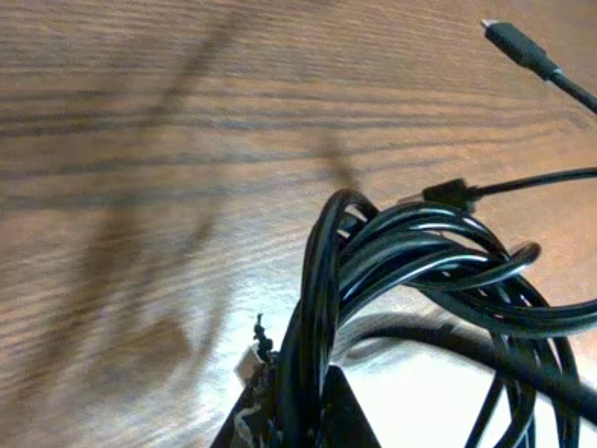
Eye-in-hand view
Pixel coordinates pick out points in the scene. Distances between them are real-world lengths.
As the crow flies, the spot at pixel <284, 429> to the spot at pixel <40, 280> is 3.2 inches.
The spot at pixel <532, 38> and the spot at pixel <40, 280> differ in depth, and the closer of them is the spot at pixel <40, 280>.
From the lens, the spot at pixel <350, 3> is about 8.1 inches away.
Ranking the spot at pixel <154, 322> and the spot at pixel <334, 403> by depth, the farther comes out as the spot at pixel <154, 322>.
Of the spot at pixel <284, 429> and the spot at pixel <26, 97>, the one with the larger depth is the spot at pixel <26, 97>.
The direct distance between the spot at pixel <350, 3> and the spot at pixel <334, 403> works out to 7.0 inches.
